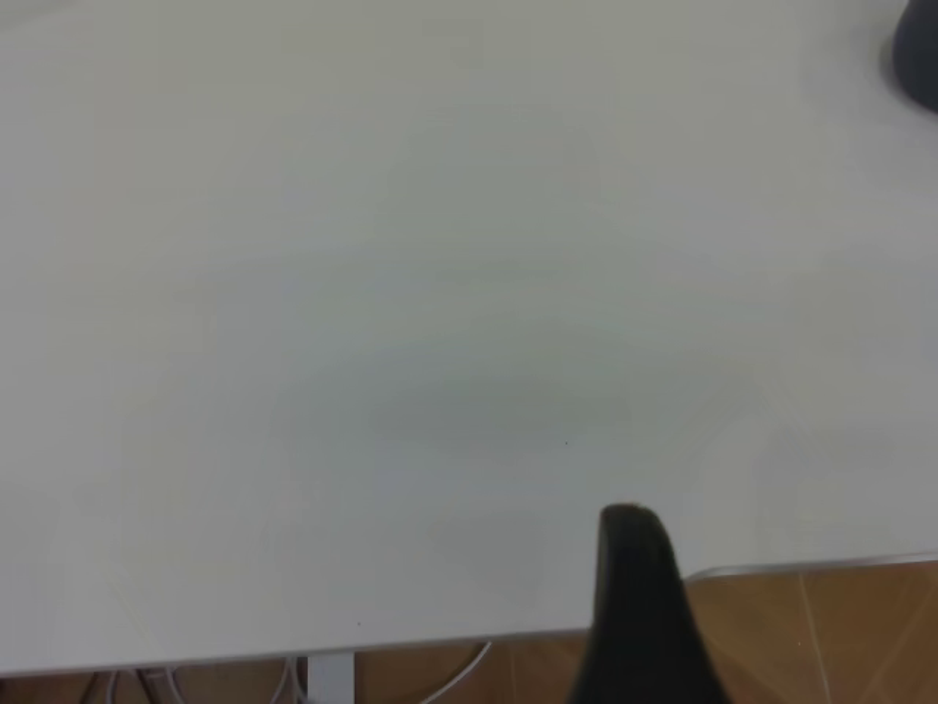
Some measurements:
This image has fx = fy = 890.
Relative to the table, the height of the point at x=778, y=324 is 0 cm.
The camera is 46 cm above the table.
